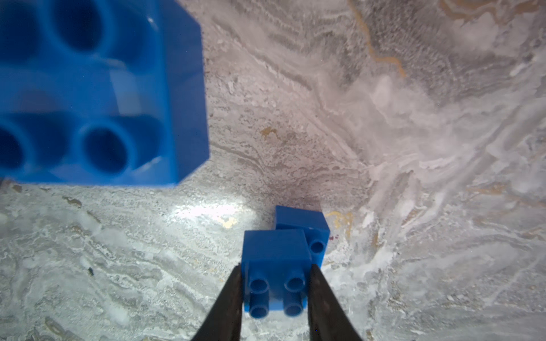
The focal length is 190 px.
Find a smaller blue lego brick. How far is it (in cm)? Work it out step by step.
Pixel: (275, 262)
Edge pixels: (242, 274), (309, 273)
Size in pixels = sqrt((309 - 242)**2 + (274 - 273)**2) = 67 px
Actual size ~ 3.0 cm
Depth = focal length * actual size / size in pixels = 190 * 3.0 / 67 = 8.5 cm
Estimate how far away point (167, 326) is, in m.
0.155
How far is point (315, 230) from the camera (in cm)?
10.9
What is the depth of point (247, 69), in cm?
10.3
